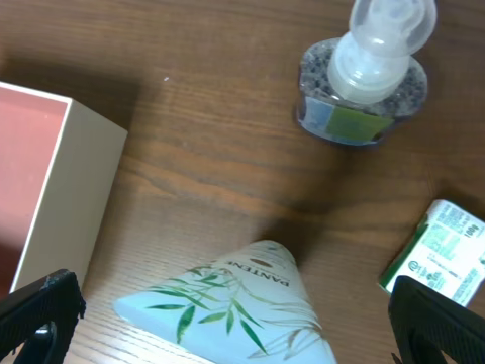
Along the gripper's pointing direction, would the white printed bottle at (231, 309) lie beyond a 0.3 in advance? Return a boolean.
True
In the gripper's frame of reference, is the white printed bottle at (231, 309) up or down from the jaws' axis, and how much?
0.9 in down
